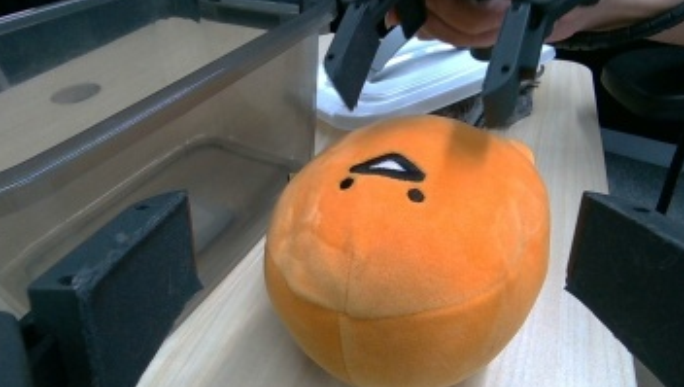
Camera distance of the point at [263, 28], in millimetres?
Approximately 293 mm
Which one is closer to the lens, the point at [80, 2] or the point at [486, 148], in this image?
The point at [486, 148]
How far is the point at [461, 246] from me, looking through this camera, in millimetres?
Approximately 138 mm
